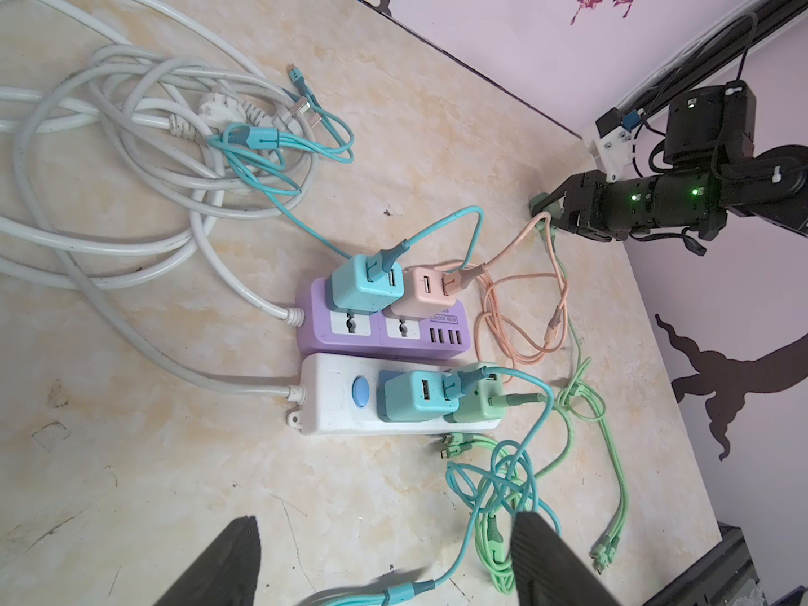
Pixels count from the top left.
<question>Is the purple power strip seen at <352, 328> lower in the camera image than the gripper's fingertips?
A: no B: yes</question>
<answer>A</answer>
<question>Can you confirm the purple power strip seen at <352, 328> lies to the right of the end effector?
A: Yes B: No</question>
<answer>B</answer>
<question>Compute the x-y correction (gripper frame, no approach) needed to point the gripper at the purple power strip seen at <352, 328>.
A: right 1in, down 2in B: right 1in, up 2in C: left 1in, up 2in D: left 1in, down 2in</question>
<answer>D</answer>
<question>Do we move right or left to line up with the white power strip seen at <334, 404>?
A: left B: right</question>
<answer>A</answer>
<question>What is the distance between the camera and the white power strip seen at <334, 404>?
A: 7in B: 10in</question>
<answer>B</answer>
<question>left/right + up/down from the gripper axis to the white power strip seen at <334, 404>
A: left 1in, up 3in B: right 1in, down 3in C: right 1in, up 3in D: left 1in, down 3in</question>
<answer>D</answer>
